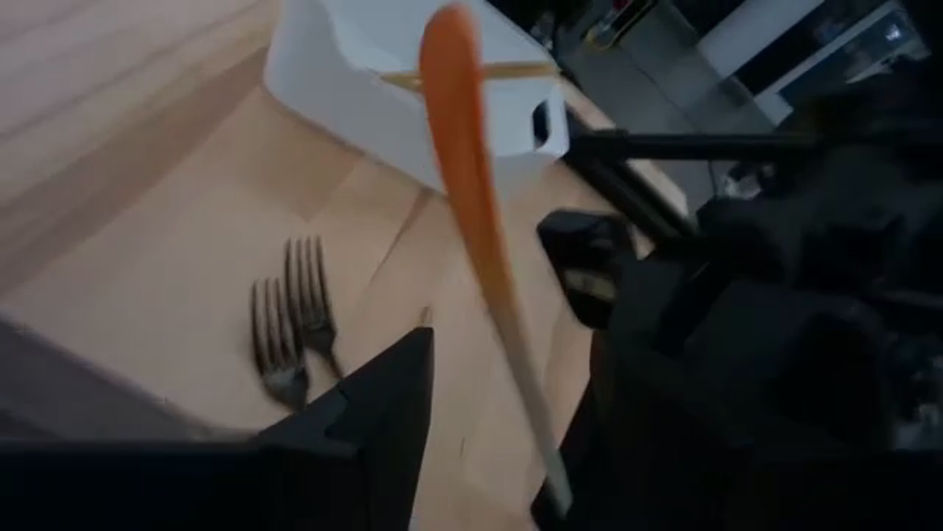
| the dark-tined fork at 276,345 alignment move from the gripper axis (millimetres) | left by 100, then down by 50 |
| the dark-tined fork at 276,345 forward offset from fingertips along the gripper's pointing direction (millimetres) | 95 |
